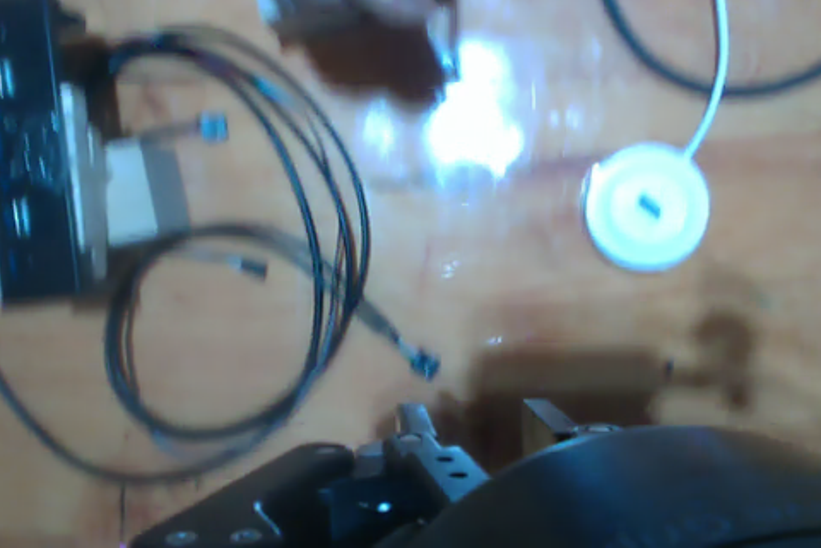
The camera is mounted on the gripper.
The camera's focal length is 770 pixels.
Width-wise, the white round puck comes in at 60 millimeters.
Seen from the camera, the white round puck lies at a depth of 395 millimeters.
